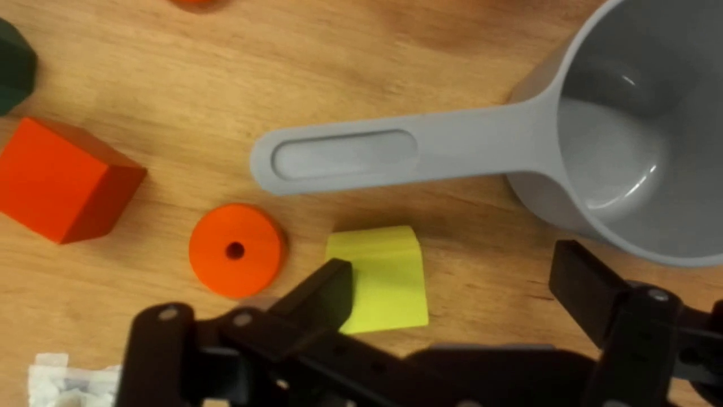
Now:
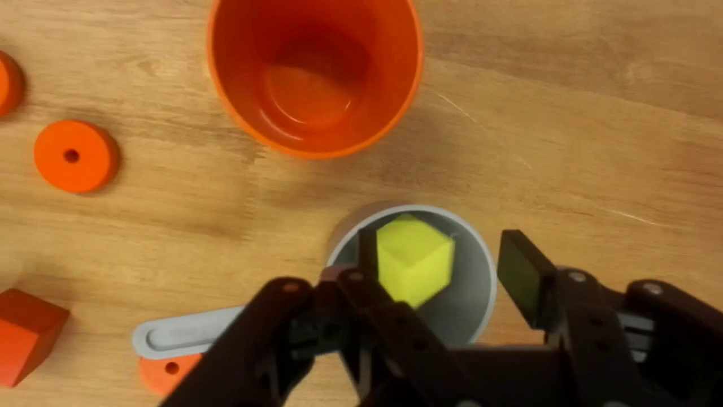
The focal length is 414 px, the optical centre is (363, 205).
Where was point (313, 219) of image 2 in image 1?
[483, 72]
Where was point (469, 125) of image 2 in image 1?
out of view
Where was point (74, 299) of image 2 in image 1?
[155, 154]
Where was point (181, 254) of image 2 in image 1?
[302, 104]
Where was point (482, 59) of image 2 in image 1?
out of view
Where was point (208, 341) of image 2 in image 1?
[366, 164]
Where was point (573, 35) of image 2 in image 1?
out of view
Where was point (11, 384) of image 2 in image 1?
[61, 240]
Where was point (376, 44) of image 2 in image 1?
out of view
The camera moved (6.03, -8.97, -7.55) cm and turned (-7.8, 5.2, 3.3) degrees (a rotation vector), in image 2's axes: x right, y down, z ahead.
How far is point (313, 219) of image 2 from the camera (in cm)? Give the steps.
Match in image 1: (483, 72)
Lens distortion: small
Corrected for the turn = (483, 72) rotated by (7.8, -5.2, -3.3) degrees = (439, 4)
Shift in y = 4 − 219 = -215 px
Pixels from centre = 4 − 205 = -201 px
Depth = (focal length × move down − pixels from centre × move ahead) ÷ shift = (414 × (-8.97) − (-201) × (-7.55)) ÷ (-215) = (-3713.58 − 1517.55) ÷ (-215) = -5231.13 ÷ (-215) = 24.3 cm
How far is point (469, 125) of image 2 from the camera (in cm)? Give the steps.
Match in image 1: out of view, so can't triangulate
Estimated depth ≈ 24.9 cm
